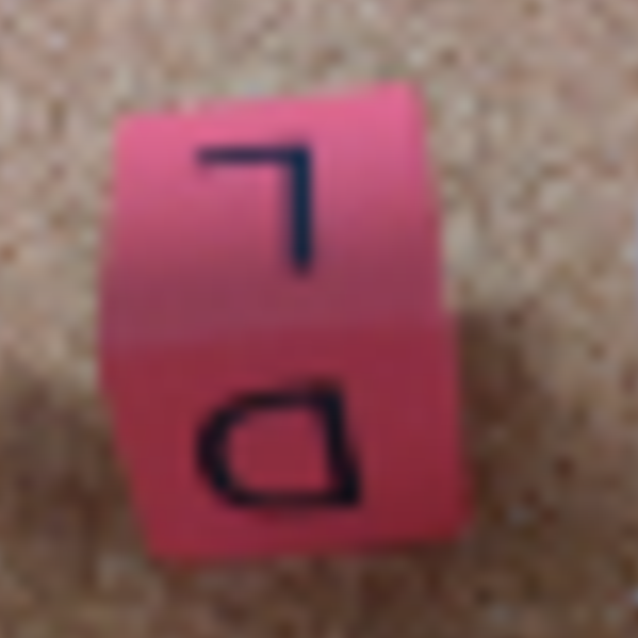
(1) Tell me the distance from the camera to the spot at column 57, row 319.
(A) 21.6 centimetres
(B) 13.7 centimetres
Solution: (A)
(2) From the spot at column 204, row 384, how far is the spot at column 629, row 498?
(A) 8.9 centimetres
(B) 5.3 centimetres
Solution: (B)
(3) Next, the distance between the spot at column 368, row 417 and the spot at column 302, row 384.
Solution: 0.8 centimetres.
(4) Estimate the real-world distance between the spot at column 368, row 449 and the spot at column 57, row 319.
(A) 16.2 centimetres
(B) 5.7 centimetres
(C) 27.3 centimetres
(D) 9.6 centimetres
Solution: (B)
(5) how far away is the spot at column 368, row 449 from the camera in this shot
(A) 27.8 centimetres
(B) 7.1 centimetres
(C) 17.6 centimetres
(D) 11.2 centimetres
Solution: (C)
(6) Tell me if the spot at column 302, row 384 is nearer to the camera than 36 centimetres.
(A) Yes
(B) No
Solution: (A)
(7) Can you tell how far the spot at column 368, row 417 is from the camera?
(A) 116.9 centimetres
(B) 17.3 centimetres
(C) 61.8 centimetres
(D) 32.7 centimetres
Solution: (B)
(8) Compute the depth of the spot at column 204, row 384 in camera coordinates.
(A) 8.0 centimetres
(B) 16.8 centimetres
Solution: (B)
